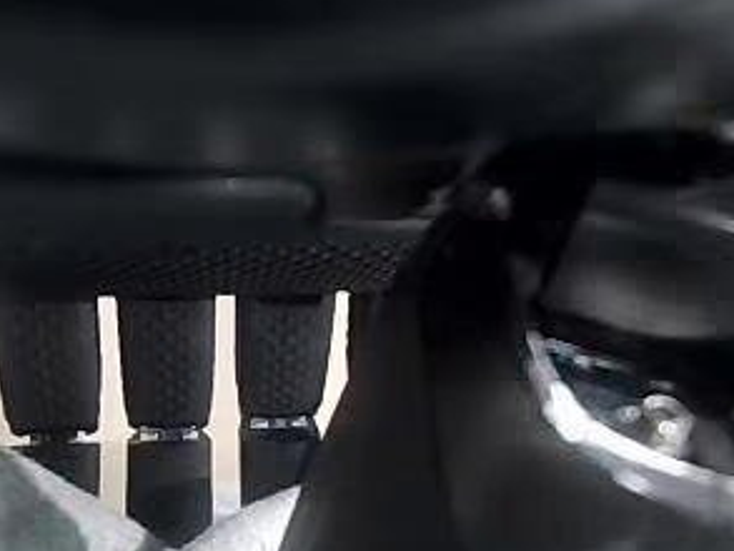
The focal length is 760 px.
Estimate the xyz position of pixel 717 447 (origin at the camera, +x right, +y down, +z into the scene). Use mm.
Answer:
(30, 15, 72)

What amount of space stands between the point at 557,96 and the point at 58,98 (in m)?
0.041

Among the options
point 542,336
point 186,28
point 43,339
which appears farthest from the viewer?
point 43,339

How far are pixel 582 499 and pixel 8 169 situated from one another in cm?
6.0

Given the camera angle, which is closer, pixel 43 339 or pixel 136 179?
pixel 136 179

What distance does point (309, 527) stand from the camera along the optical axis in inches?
3.28

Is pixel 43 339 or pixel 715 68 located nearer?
pixel 715 68

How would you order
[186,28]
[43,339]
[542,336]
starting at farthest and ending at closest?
1. [43,339]
2. [542,336]
3. [186,28]

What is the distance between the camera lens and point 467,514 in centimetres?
7.1

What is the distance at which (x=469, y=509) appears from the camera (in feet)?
0.232

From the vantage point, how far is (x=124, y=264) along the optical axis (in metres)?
0.086

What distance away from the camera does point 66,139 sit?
64 millimetres

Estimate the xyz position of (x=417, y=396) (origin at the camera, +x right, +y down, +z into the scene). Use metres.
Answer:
(0.005, 0.011, 0.072)

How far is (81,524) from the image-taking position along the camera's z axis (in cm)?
10.6

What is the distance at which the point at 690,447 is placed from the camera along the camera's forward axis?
72mm

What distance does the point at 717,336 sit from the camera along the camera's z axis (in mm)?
74

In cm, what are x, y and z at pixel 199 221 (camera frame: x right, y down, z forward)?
(-1.7, -0.6, 7.7)

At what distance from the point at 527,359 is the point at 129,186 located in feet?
0.129

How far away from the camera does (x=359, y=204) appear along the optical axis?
0.260 feet

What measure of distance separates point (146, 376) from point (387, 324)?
0.065m

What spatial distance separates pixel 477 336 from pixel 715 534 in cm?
2.6

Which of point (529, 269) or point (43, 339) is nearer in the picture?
point (529, 269)
